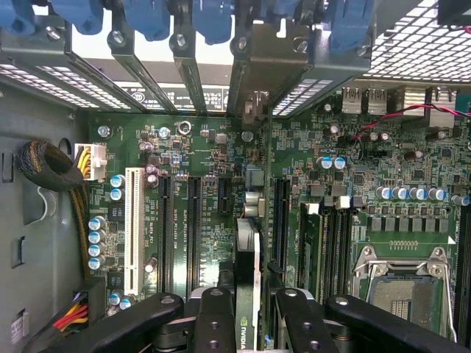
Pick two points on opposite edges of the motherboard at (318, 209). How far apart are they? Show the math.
Actual size ≈ 27.5 cm
Opposite edges: (89, 194), (460, 219)
Size in pixels = sqrt((460 - 89)^2 + (219 - 194)^2) = 372 px
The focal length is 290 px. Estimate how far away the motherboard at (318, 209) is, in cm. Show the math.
Depth = focal length * actual size / size in pixels = 290 * 27.5 / 372 = 21.4 cm
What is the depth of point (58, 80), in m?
0.124
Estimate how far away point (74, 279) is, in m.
0.196
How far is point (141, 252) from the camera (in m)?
0.200
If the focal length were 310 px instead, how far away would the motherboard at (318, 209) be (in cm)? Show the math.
Depth = focal length * actual size / size in pixels = 310 * 27.5 / 372 = 22.9 cm
